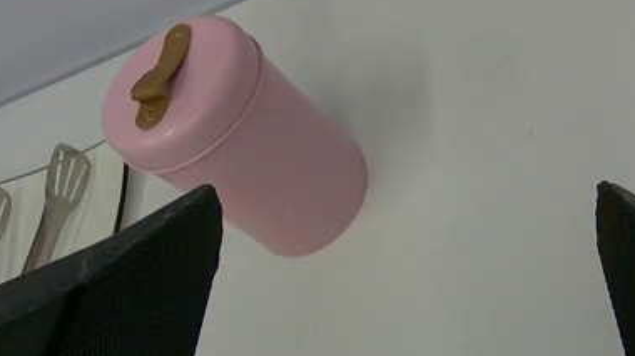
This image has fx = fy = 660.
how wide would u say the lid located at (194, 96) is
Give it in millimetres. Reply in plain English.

101 mm or so.

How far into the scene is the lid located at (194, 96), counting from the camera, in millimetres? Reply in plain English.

That's 373 mm.

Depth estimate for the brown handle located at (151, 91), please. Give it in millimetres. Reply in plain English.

I'd say 377 mm.

